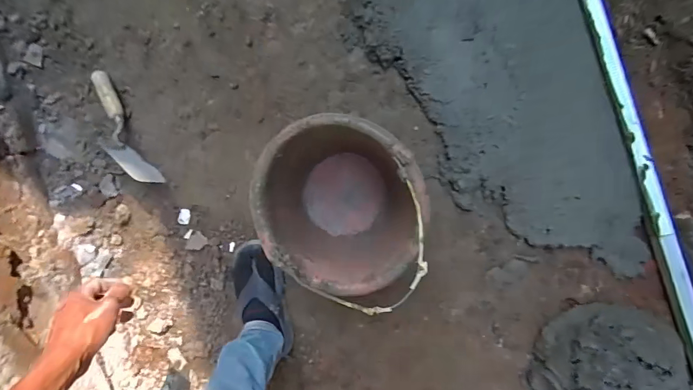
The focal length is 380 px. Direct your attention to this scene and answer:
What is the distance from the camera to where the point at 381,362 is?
84.2cm

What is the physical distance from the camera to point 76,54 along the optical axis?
855mm

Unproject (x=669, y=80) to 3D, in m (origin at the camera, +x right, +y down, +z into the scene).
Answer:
(0.612, -0.216, 0.718)

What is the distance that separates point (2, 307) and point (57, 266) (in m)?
0.145

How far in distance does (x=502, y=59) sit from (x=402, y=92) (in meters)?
0.198

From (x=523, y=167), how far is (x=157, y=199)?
80.7cm

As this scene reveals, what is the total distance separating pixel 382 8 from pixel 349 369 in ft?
2.526

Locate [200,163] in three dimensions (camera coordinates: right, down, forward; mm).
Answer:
(-326, -70, 844)

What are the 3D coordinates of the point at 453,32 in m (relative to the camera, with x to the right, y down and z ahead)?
(0.212, -0.320, 0.749)

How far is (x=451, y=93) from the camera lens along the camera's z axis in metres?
0.749

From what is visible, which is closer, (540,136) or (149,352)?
(540,136)

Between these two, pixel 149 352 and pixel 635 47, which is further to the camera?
pixel 149 352

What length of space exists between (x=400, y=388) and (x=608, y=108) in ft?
2.332

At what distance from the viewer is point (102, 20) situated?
0.851m

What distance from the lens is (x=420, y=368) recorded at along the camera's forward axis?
2.719 feet

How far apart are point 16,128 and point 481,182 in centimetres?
100.7

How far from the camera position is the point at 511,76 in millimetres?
760

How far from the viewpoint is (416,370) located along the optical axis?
0.830 metres

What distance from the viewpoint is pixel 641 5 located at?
726 mm

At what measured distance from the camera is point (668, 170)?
30.05 inches

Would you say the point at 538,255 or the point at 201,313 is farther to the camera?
the point at 201,313
